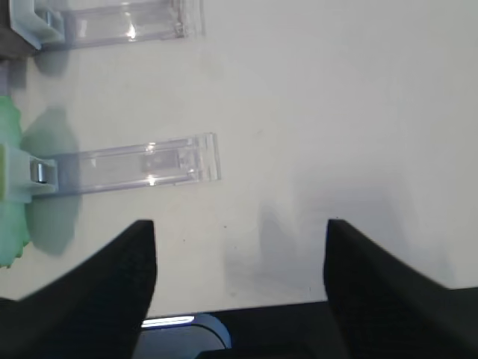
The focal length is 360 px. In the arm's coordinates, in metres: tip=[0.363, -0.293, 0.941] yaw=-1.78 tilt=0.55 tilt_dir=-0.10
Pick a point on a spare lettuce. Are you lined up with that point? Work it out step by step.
Spare lettuce: pixel (10, 230)
Going straight down, the gripper lands at: (251, 235)
Offset right in the picture ≈ -0.162 m
Offset up in the picture ≈ 0.002 m
Picture right, in the arm's axes = (cos(yaw), sin(yaw)) = (cos(-1.78), sin(-1.78)) = (-0.208, -0.978)
Picture up, in the arm's axes = (-sin(yaw), cos(yaw)) = (0.978, -0.208)
Move = offset right × picture right + offset up × picture up = -0.162 × (-0.208, -0.978) + 0.002 × (0.978, -0.208) = (0.036, 0.158) m
Goal = tip + move = (0.363, -0.293) + (0.036, 0.158) = (0.399, -0.135) m
Length of the move = √(0.036² + 0.158²) = 0.162 m
Lined up (within 0.02 m)? 0.162 ≥ 0.02, so no
